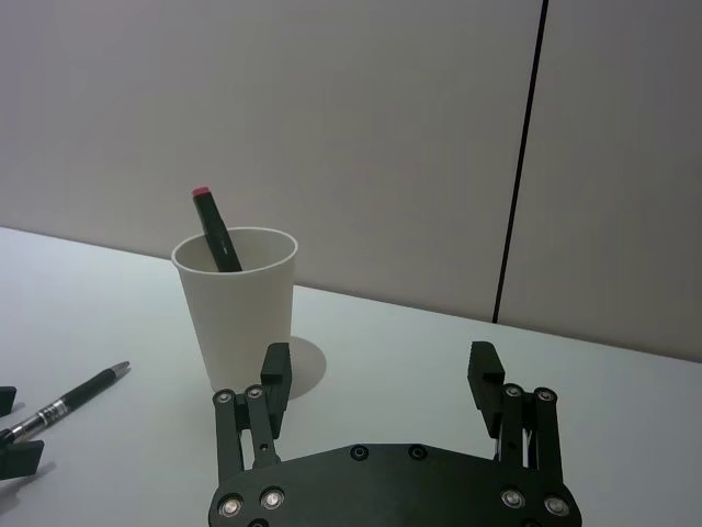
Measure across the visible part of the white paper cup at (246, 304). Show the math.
Physical size ≈ 7.2 cm
Edges: (192, 321), (292, 290)
Apparent size = √((292 - 192)² + (321 - 290)²) = 105 px
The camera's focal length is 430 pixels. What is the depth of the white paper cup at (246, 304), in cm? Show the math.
Distance = focal length · physical size / apparent size = 430 · 7.2 / 105 = 29.5 cm
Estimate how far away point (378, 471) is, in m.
0.110
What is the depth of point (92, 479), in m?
0.263
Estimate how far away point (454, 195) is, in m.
0.411
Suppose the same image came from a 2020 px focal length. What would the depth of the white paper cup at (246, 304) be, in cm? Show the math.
Distance = focal length · physical size / apparent size = 2020 · 7.2 / 105 = 138.5 cm
